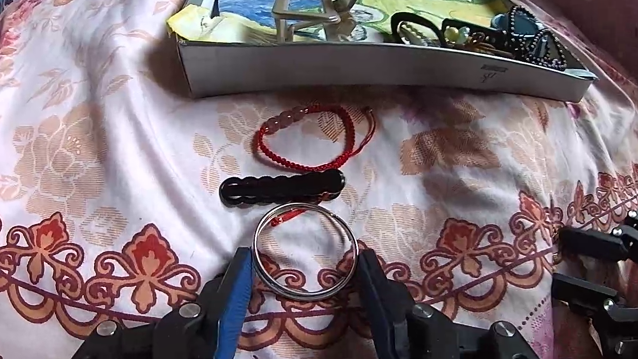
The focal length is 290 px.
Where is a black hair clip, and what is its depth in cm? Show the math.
Pixel: (311, 185)
Edges: (219, 194), (345, 184)
Size in the image = √((345 - 219)² + (194 - 184)²) = 126 px
Real size ≈ 5.8 cm
Depth = focal length · real size / size in the image = 290 · 5.8 / 126 = 13.3 cm
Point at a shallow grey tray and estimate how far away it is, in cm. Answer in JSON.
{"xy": [217, 69], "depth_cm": 13.1}
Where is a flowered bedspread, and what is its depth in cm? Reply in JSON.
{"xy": [79, 167], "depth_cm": 9.8}
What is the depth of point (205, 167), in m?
0.124
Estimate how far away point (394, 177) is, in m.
0.153
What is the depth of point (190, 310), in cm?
7.6
